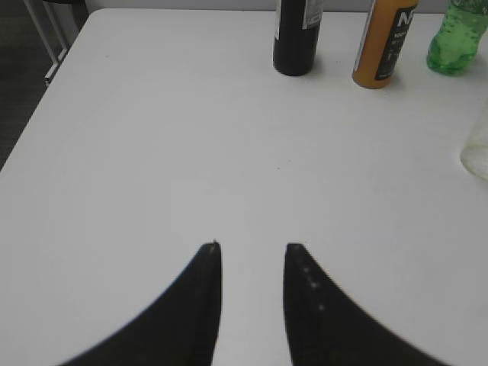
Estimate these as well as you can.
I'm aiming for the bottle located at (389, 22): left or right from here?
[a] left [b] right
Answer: b
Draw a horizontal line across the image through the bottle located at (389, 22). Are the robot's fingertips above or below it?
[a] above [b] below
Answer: b
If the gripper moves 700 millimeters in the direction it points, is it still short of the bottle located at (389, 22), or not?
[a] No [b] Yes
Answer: a
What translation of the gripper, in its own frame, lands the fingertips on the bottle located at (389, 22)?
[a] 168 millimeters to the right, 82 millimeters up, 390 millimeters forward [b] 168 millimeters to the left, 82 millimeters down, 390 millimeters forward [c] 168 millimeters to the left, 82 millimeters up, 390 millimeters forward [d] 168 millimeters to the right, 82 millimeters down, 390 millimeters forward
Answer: a
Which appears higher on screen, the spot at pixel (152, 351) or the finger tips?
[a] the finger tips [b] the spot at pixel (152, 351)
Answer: a
